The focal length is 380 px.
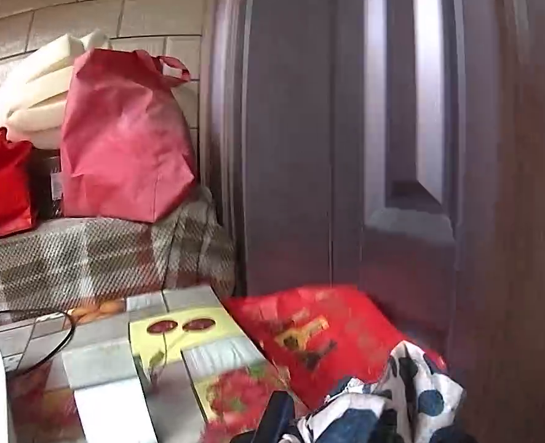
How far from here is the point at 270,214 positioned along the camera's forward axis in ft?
2.318

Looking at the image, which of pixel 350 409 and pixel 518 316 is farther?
pixel 518 316

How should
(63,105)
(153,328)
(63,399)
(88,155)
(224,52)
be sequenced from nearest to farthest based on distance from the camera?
(63,399) < (153,328) < (88,155) < (63,105) < (224,52)

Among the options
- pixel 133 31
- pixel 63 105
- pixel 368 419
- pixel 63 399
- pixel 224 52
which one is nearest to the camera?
pixel 368 419

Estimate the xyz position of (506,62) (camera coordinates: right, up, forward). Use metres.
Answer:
(0.154, 0.124, 0.216)

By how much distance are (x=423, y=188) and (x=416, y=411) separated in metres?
0.465

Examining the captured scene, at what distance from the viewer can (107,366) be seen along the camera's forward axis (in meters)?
0.243

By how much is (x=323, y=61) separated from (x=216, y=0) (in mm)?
330

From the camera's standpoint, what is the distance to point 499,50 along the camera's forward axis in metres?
0.222

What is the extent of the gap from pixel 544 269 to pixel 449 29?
14.80 inches

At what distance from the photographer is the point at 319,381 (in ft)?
1.669

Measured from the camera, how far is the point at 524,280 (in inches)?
8.32

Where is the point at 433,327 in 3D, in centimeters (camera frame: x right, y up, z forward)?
(22.5, -14.6, 48.2)

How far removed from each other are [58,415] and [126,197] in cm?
39.0

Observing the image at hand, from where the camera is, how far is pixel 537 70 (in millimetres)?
193

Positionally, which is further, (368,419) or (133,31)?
(133,31)

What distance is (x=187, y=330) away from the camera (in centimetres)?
42.1

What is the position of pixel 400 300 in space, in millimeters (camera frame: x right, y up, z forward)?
(198, -121, 556)

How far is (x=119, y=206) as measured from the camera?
0.608m

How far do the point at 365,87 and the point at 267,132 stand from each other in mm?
191

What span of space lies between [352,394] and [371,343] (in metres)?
0.497

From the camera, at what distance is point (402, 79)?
1.735 feet

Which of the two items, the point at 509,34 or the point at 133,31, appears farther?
the point at 133,31
